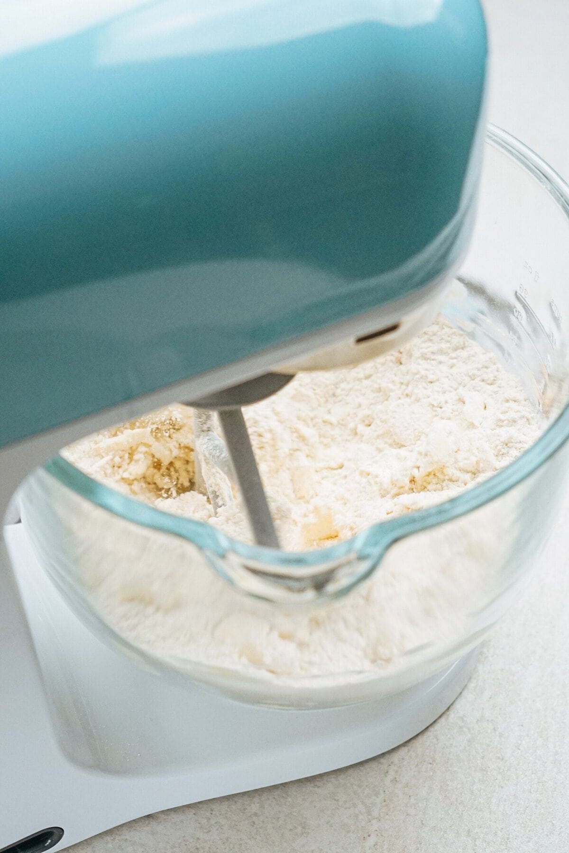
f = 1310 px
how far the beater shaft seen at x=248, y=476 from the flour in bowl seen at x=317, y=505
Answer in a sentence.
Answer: I get 8.1 centimeters.
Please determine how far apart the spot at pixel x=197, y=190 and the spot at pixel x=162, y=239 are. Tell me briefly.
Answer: Approximately 1.6 centimeters.
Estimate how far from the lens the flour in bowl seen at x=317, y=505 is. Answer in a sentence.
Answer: The flour in bowl seen at x=317, y=505 sits about 55.2 centimeters away.
